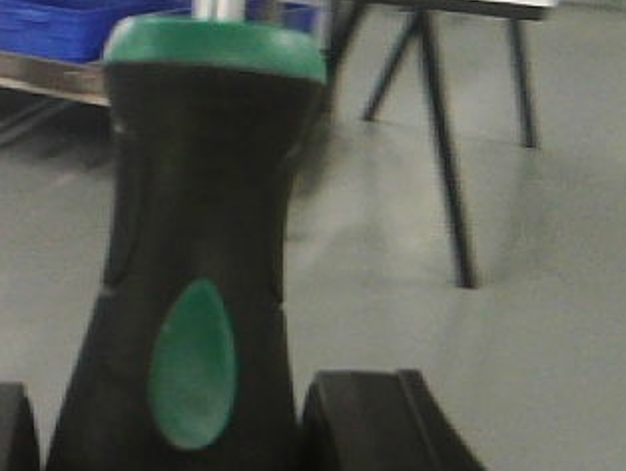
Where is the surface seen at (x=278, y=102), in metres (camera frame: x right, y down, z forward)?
(-0.004, -0.014, 0.105)

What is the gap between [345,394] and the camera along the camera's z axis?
0.10m

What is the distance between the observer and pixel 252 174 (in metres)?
0.11

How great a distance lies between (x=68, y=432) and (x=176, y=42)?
43 mm

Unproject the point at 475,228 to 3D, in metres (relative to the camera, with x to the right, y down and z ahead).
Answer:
(0.421, -0.020, 2.685)

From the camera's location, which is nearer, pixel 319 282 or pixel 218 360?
pixel 218 360

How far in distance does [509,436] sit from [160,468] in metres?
1.89

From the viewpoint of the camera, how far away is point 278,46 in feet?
0.35

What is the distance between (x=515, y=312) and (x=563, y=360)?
0.638 feet

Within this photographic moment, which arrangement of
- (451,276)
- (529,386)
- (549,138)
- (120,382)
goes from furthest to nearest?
(549,138), (451,276), (529,386), (120,382)

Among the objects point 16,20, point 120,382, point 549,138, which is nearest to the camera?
point 120,382

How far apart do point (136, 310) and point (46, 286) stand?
224.0cm

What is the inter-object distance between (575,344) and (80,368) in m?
2.20

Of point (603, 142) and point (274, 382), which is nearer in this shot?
point (274, 382)

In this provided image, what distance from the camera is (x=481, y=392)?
6.678 ft

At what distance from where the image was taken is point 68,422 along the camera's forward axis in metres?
0.10

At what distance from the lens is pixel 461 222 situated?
236.3 cm

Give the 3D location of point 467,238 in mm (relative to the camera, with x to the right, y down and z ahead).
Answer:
(355, 6, 2380)

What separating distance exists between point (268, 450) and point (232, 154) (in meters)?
0.03

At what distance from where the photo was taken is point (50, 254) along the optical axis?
7.870 feet

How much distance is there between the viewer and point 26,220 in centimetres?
255.8

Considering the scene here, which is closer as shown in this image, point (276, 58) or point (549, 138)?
point (276, 58)

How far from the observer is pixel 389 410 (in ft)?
0.34
